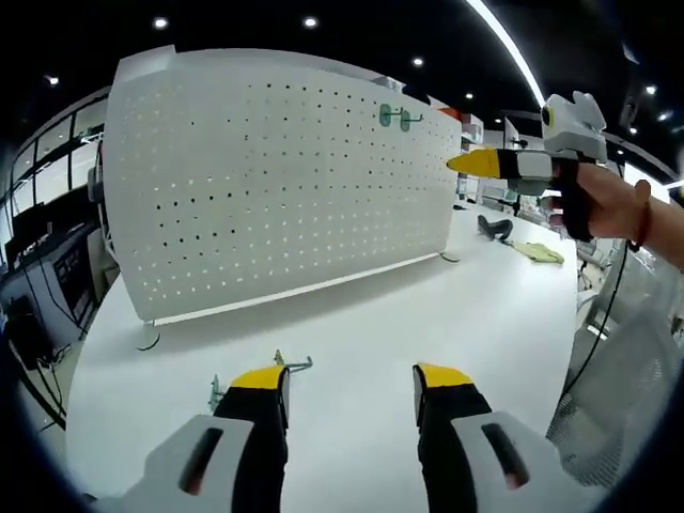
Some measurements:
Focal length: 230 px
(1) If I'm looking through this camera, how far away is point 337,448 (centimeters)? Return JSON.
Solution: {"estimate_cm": 15.2}
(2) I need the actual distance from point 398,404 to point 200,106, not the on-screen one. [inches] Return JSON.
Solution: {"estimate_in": 16.6}
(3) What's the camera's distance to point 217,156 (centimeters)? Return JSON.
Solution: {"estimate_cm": 23.4}
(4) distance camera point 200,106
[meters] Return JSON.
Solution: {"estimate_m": 0.189}
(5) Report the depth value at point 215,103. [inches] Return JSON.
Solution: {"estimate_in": 7.8}
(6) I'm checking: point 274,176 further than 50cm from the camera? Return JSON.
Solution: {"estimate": false}
